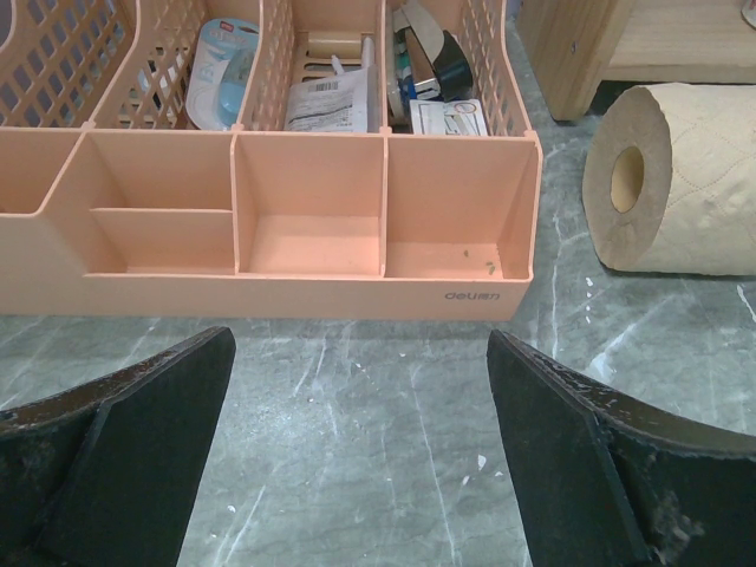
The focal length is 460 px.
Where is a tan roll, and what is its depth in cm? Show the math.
Position in the image: (324, 44)
Endpoints: (308, 46), (362, 46)
Size in the image = 362 - 308 = 54 px
True size ≈ 5.0 cm
Depth = focal length · true size / size in the image = 460 · 5.0 / 54 = 42.6 cm
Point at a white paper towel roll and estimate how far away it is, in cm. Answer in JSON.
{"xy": [670, 168], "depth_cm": 23.4}
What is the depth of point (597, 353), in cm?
27.3
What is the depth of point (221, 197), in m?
0.276
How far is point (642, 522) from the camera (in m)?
0.080
